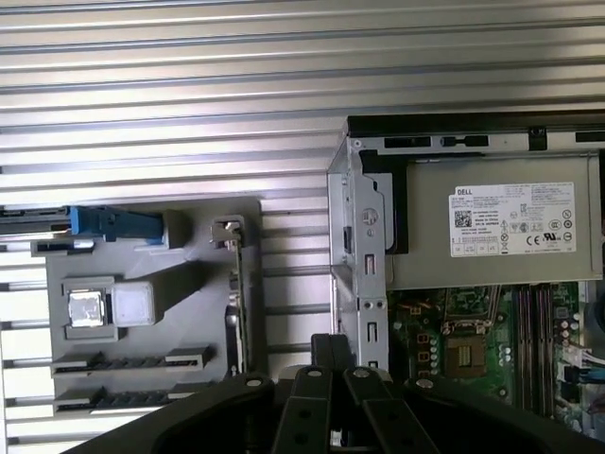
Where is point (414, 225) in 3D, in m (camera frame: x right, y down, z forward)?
(0.066, -0.003, 0.222)

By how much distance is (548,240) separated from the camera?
8.82 inches

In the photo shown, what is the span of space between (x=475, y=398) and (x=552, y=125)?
0.183 metres

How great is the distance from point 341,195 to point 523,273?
0.594 ft

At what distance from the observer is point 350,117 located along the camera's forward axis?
0.685ft

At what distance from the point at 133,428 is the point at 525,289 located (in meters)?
0.378

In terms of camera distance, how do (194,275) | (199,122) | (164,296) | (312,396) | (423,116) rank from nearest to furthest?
(312,396) → (423,116) → (164,296) → (194,275) → (199,122)

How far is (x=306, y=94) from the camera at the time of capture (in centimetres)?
37.4

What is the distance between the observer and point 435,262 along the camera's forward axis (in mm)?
223

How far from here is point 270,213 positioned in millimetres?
377

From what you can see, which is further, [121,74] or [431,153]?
[121,74]

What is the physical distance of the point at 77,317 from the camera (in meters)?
0.360

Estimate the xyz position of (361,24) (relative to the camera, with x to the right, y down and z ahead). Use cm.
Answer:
(5.9, -20.7, 37.2)

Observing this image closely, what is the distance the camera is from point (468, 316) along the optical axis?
36.5 cm

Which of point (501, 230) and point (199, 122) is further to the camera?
point (199, 122)

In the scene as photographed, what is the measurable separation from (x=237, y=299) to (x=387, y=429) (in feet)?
0.749

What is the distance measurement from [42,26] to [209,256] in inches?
11.36

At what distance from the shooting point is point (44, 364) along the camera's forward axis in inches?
14.93

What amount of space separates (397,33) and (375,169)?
23.7cm

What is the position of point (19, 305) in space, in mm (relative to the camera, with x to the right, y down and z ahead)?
(-291, 76, 378)

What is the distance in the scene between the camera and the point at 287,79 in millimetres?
374

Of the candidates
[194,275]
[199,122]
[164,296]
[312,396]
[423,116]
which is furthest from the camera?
[199,122]
